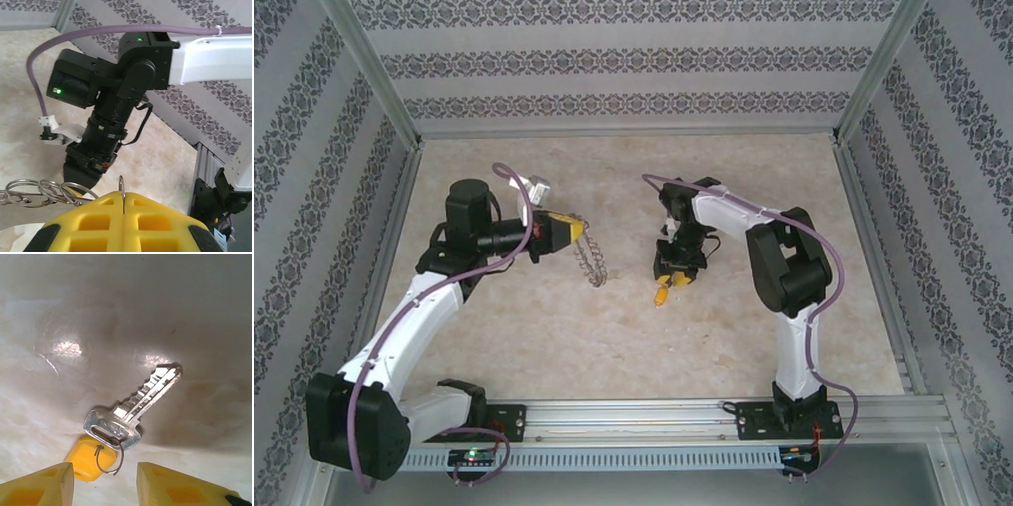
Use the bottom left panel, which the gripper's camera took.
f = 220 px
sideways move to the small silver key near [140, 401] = Right 1.3 cm
